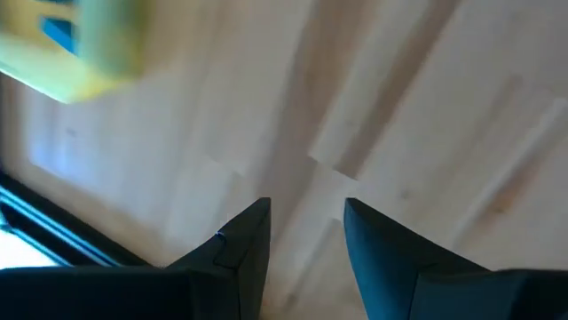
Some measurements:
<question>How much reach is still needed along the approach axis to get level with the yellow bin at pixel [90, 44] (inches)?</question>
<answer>5.5 in</answer>
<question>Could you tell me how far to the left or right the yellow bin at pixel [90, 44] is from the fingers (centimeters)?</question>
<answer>16.1 cm left</answer>
